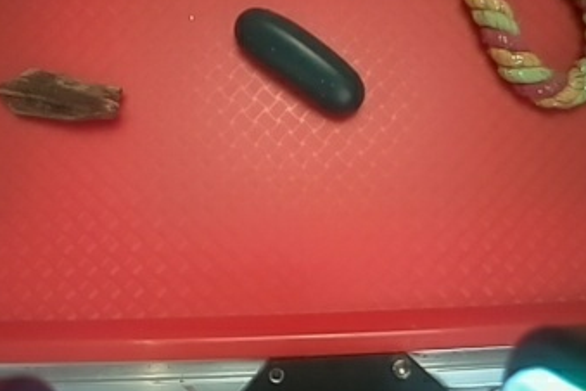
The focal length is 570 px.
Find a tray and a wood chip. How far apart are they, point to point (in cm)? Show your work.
Tray: at (293, 236), depth ≈ 28.7 cm
Wood chip: at (59, 96), depth ≈ 27.6 cm
Difference in the image plane ≈ 13.3 cm
Depth difference = 28.7 − 27.6 = 1.1 cm
Total distance = √(difference in the image plane² + depth difference²) = √(13.3² + 1.1²) = 13.3 cm
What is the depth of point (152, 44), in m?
0.290
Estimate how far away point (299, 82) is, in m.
0.279
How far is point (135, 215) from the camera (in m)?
0.286
